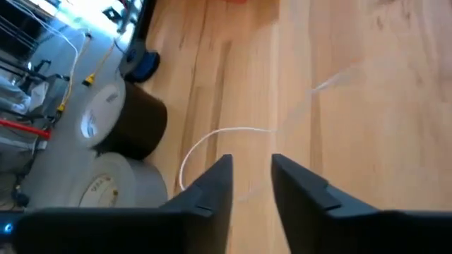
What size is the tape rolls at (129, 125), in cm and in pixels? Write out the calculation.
Physical span ~ 12.6 cm
Edges: (86, 104), (159, 140)
Span in pixels = sqrt((159 - 86)**2 + (140 - 104)**2) = 81 px
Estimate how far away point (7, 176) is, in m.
2.429
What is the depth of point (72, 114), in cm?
253.4
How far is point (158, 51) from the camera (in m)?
0.425
